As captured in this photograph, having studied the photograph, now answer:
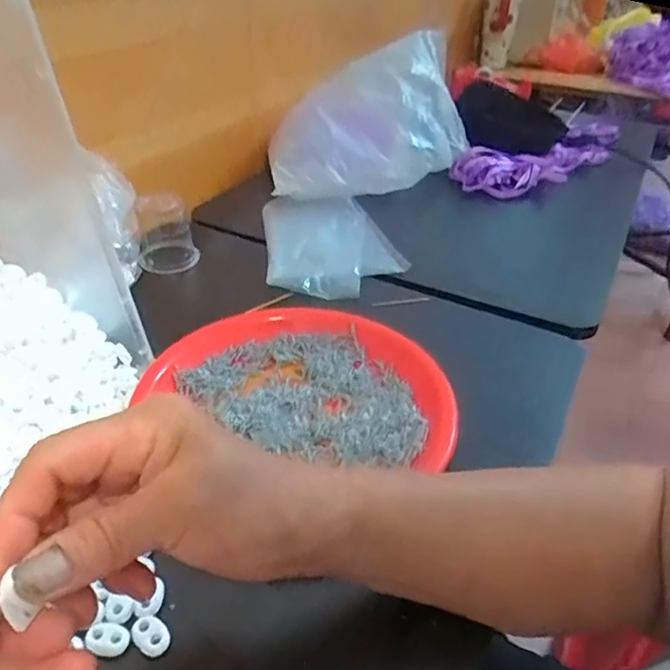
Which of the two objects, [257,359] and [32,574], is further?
[257,359]

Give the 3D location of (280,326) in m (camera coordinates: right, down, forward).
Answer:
(-0.048, -0.007, 0.509)

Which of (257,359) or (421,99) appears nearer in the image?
(257,359)

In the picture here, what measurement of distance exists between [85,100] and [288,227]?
0.418 meters

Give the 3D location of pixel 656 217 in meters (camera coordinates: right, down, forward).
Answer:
(1.143, -0.419, 2.058)

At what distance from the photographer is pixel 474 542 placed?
0.930ft

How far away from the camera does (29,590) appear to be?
20.2 cm

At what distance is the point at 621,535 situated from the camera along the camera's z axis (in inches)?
11.74

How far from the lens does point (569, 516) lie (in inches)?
11.99

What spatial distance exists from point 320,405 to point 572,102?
1463mm

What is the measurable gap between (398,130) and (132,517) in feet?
2.132

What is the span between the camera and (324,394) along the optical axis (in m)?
0.453

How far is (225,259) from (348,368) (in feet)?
0.879

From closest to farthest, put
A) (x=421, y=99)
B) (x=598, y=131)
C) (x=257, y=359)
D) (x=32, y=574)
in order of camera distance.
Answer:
(x=32, y=574)
(x=257, y=359)
(x=421, y=99)
(x=598, y=131)

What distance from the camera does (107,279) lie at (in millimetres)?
422

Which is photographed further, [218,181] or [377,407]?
[218,181]

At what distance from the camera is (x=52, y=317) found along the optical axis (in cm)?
44.6

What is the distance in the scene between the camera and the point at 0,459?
1.202 feet

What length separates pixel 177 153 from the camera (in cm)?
89.7

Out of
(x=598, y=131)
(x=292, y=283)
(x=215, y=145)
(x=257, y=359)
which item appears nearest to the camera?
(x=257, y=359)

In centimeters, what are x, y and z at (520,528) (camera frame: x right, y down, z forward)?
(9.5, 9.9, 29.5)

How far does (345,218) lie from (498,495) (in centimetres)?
47.5

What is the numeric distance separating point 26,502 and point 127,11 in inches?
27.55
